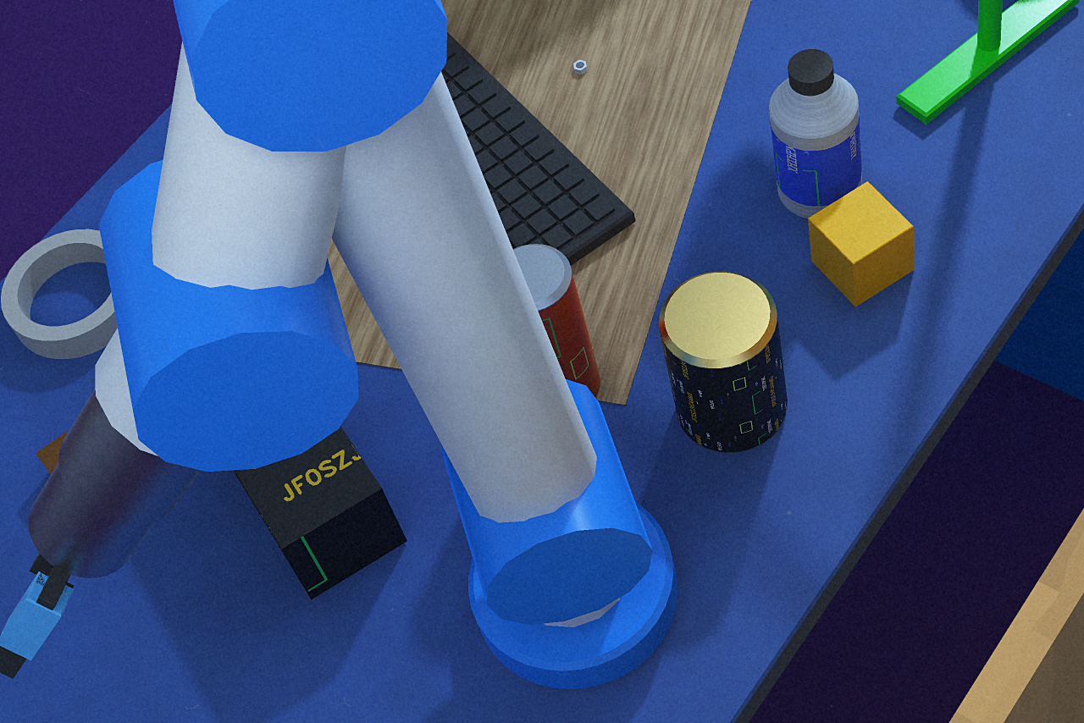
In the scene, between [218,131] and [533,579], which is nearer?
[218,131]

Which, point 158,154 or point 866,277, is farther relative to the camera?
point 158,154

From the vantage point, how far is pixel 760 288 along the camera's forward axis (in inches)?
47.07

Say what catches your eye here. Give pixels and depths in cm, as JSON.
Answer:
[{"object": "can", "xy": [724, 361], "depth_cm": 117.1}]

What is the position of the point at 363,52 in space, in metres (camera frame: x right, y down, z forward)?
(-0.068, -0.117, 0.725)

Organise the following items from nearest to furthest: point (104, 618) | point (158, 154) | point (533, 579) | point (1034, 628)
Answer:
point (1034, 628)
point (533, 579)
point (104, 618)
point (158, 154)

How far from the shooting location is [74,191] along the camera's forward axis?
259.8cm

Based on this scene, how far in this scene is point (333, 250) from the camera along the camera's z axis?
4.636 ft

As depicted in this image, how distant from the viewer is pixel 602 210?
53.89 inches

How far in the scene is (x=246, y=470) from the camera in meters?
1.229

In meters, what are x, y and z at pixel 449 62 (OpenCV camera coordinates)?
(-0.072, -0.231, 1.475)

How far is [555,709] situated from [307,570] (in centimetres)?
18.4

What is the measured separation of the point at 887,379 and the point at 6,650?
0.591m

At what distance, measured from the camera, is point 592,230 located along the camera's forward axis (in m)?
1.364

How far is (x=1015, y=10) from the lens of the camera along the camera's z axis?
1413 millimetres

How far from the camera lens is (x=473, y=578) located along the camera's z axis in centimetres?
120.2

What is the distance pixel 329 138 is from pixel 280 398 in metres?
0.132

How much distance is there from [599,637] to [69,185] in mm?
1646
